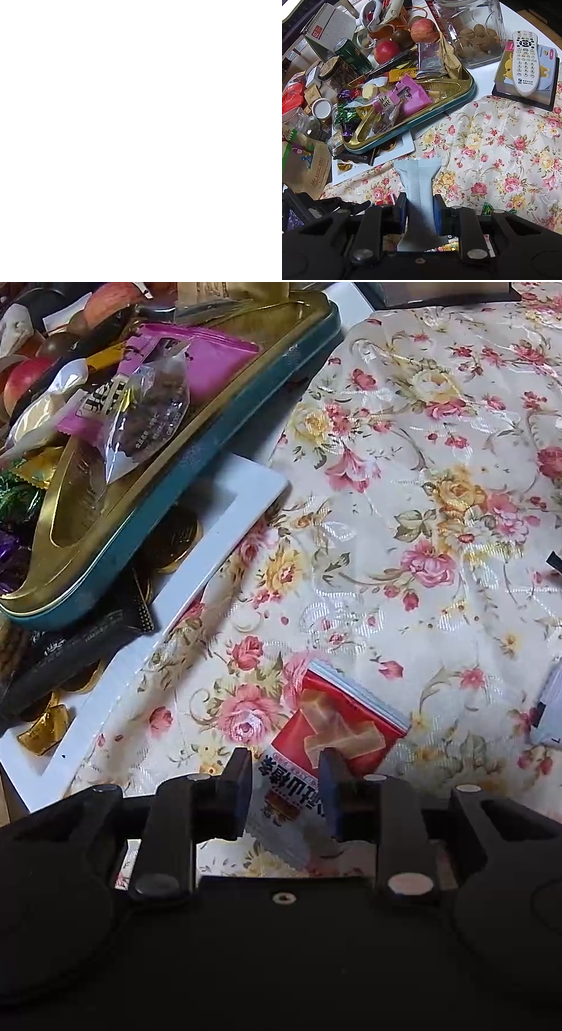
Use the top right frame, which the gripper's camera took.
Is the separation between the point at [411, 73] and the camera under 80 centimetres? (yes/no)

Yes

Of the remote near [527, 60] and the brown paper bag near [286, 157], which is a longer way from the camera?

The brown paper bag

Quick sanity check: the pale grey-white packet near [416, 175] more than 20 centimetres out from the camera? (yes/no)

No

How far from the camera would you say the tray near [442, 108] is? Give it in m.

0.369 metres

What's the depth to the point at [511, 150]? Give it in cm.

30.8 centimetres

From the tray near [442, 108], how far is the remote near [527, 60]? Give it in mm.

188 millimetres

